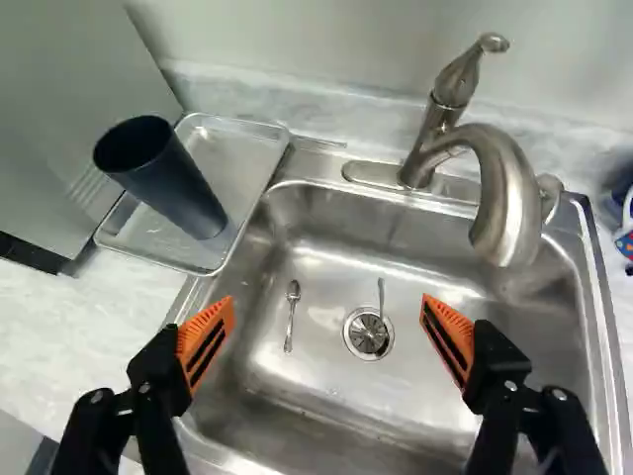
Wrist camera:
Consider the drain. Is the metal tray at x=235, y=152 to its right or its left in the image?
Left.
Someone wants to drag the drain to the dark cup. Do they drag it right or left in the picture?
Left.
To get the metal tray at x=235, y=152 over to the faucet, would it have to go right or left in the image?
Right.
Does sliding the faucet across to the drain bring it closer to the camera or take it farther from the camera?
Farther.
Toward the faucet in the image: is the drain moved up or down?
Up.
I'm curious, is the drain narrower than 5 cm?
No.
